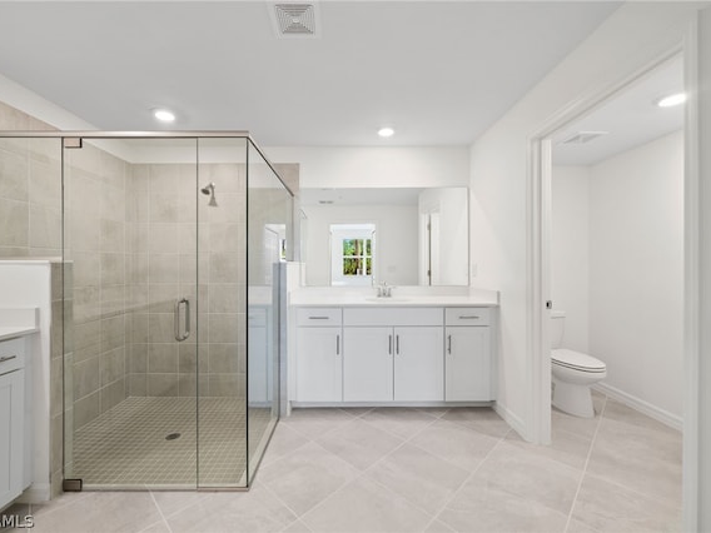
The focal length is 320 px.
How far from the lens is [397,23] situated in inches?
59.0

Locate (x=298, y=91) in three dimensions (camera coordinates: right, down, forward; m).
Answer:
(-0.37, -1.13, 2.08)

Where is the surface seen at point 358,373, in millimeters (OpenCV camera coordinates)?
(20, 877, 2651)

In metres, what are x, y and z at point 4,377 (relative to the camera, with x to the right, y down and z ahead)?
(-1.61, 0.51, 1.42)

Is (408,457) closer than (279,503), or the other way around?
(279,503)

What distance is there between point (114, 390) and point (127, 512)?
2.24 ft

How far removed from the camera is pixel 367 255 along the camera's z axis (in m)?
3.12

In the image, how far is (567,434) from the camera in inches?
91.2

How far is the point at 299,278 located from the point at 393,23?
2.12 metres

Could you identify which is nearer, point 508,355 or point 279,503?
point 279,503

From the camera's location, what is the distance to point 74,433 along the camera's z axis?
5.62ft

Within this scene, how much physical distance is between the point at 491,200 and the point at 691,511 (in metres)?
2.09

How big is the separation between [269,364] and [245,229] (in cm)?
103

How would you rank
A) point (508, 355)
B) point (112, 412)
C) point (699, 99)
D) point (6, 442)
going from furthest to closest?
point (508, 355), point (112, 412), point (6, 442), point (699, 99)

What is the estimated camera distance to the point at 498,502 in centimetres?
164

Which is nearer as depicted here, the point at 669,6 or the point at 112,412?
the point at 669,6

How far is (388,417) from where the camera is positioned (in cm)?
258

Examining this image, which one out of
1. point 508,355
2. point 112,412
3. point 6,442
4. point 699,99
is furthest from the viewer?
point 508,355

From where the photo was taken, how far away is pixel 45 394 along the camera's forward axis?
5.15ft

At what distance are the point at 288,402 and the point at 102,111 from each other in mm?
2616

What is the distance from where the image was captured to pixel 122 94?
2.09m

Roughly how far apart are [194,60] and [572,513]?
301 cm

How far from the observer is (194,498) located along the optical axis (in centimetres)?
164
